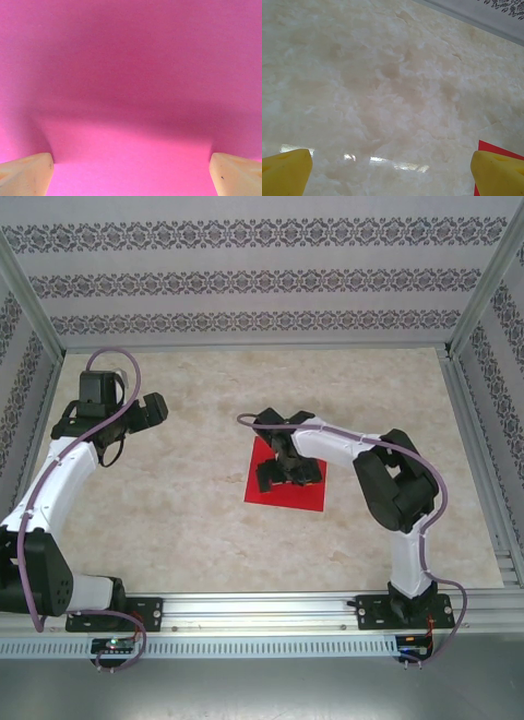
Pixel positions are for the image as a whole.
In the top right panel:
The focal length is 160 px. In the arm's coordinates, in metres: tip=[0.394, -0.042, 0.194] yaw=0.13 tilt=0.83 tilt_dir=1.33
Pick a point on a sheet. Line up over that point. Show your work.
Sheet: pixel (497, 147)
Going straight down, the gripper lands at: (349, 151)
Error right in the image ≈ 0.314 m
Error up in the image ≈ 0.007 m
Image right, in the arm's axes = (cos(yaw), sin(yaw)) = (cos(0.13), sin(0.13)) = (0.992, 0.130)
Image up, in the arm's axes = (-sin(yaw), cos(yaw)) = (-0.130, 0.992)
Move = error right × image right + error up × image up = 0.314 × (0.992, 0.130) + 0.007 × (-0.130, 0.992) = (0.311, 0.048) m
Target = tip + move = (0.394, -0.042) + (0.311, 0.048) = (0.705, 0.006) m
Distance to move = √(0.311² + 0.048²) = 0.315 m
Lined up before moving (within 0.02 m)? 0.315 ≥ 0.02, so no
